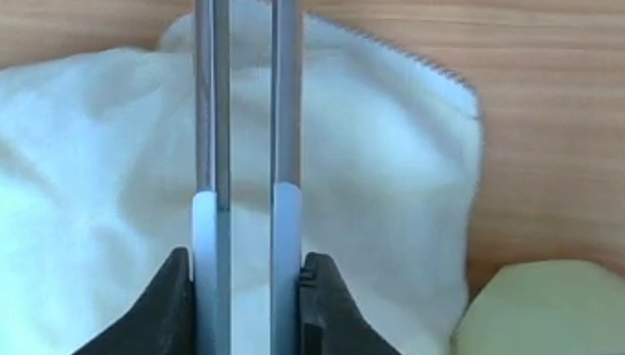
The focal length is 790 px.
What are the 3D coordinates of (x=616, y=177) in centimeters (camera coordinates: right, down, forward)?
(11.5, 0.0, 30.2)

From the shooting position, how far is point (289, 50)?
0.533ft

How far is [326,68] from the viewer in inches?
10.70

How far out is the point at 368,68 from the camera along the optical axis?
0.28 m

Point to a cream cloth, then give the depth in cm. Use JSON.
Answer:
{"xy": [34, 190], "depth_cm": 23.3}

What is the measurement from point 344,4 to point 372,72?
0.03 metres

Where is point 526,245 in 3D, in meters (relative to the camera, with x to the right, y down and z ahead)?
(0.083, 0.026, 0.309)

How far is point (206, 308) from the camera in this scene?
116 mm

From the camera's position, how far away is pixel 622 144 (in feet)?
0.98

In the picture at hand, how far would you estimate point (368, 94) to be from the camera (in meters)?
0.27

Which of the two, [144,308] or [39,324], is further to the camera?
[39,324]

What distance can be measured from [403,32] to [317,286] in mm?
190

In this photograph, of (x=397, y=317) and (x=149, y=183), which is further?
(x=397, y=317)

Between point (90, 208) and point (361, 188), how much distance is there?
10.1 centimetres

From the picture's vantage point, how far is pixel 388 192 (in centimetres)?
29.1

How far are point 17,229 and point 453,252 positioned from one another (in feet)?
0.52

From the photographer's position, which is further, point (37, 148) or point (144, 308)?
point (37, 148)

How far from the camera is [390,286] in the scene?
0.29 meters
